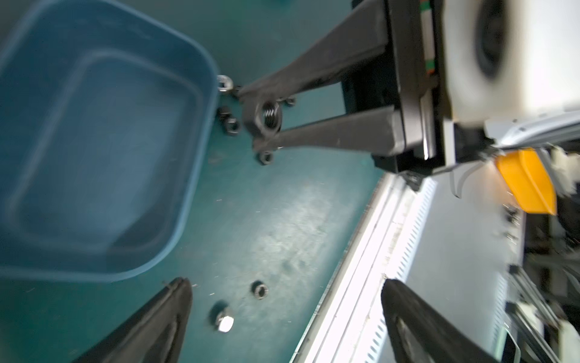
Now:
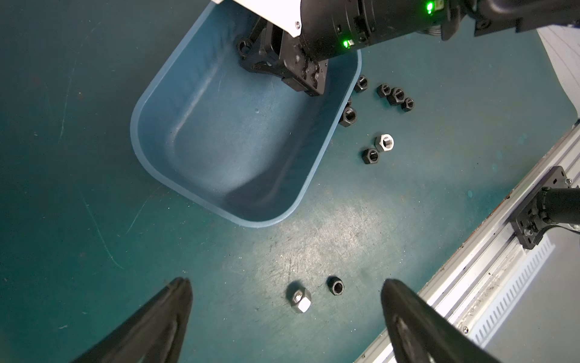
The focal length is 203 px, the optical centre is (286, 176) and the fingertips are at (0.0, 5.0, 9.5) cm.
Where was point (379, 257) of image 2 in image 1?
[297, 246]
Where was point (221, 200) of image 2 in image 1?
[103, 257]
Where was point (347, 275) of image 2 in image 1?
[270, 275]
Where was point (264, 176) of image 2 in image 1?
[152, 211]
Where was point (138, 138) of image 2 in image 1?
out of view
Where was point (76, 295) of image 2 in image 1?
out of view
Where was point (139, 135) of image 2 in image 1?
out of view
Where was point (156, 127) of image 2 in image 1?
out of view
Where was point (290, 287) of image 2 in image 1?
[212, 312]
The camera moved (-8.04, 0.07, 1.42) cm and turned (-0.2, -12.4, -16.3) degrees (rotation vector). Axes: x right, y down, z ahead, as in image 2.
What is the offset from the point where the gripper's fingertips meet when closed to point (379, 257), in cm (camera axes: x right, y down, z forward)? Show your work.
Match in image 1: (297, 246)
Lens distortion: small
Corrected for the turn = (297, 246) rotated by (0.2, 12.4, 16.3) degrees = (321, 254)
Parallax in x = 321 - 379 = -58 px
Pixels from centre = 321 - 286 = 35 px
Depth = (focal length * move right - pixels from centre * move ahead) / parallax = (203 * (-8.04) - 35 * 1.42) / (-58) = (-1632.12 - 49.7) / (-58) = -1681.82 / (-58) = 29.0 cm
Right of the camera: about 13.2 cm
Down from the camera: about 10.9 cm
From the fingertips = (right, down, depth) - fingertips = (13.2, 10.9, 29.0) - (0.0, 5.0, 9.5) = (13.2, 5.9, 19.5) cm
Would closing now pinch that exact spot? no
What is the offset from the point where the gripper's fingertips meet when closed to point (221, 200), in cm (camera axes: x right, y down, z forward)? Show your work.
Match in image 1: (103, 257)
Lens distortion: small
Corrected for the turn = (103, 257) rotated by (0.2, 12.4, 16.3) degrees = (158, 203)
Parallax in x = 158 - 221 = -63 px
Pixels from centre = 158 - 286 = -128 px
Depth = (focal length * move right - pixels from centre * move ahead) / parallax = (203 * (-8.04) - (-128) * 1.42) / (-63) = (-1632.12 - (-181.76)) / (-63) = -1450.36 / (-63) = 23.0 cm
Right of the camera = (x - centre x) * depth / focal length = (221 - 286) * 23.0 / 203 = -7.4 cm
Down from the camera = (y - centre y) * depth / focal length = (200 - 176) * 23.0 / 203 = 2.7 cm
From the fingertips = (right, down, depth) - fingertips = (-7.4, 2.7, 23.0) - (0.0, 5.0, 9.5) = (-7.4, -2.3, 13.5) cm
Would closing now pinch that exact spot? no
